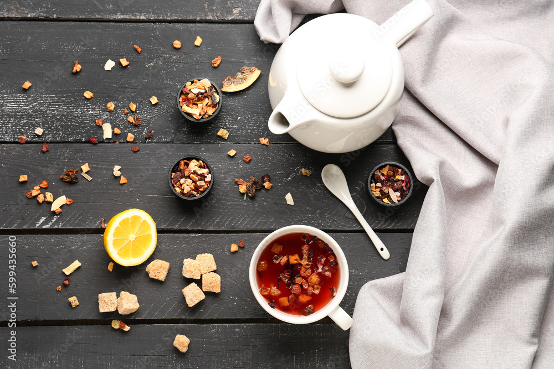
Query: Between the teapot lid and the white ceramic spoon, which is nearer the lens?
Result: the teapot lid
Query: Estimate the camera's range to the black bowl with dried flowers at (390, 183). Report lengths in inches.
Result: 21.6 inches
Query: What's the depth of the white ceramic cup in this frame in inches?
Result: 19.7 inches
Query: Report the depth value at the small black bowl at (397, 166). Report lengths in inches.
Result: 21.5 inches
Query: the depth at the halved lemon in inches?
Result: 21.0 inches
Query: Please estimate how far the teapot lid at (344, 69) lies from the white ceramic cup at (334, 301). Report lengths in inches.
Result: 8.7 inches
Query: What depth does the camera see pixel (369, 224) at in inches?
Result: 22.0 inches
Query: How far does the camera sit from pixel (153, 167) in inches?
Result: 22.1 inches
